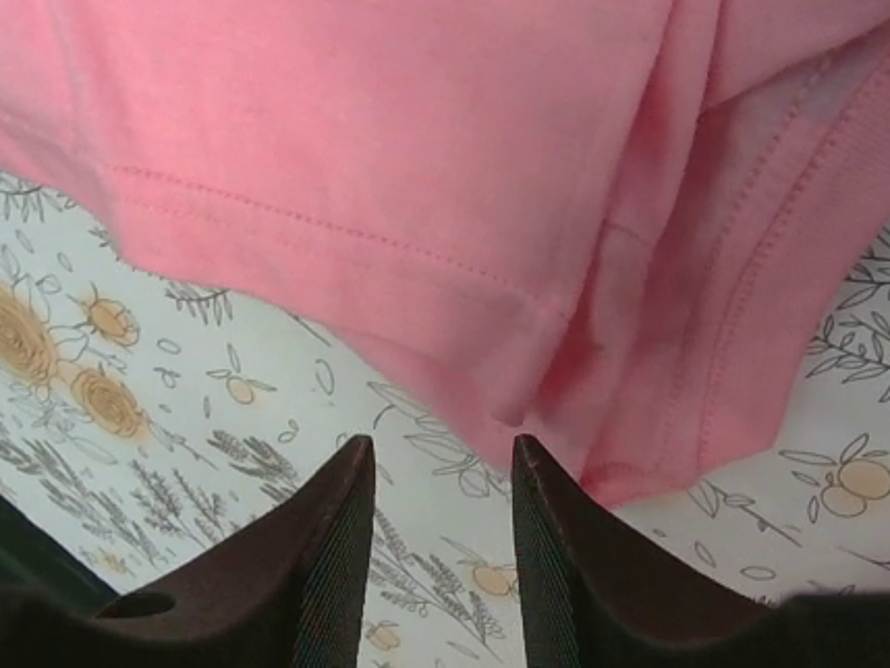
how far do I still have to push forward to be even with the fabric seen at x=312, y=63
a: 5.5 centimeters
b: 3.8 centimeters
a
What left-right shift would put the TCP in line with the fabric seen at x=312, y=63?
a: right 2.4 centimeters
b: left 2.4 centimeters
b
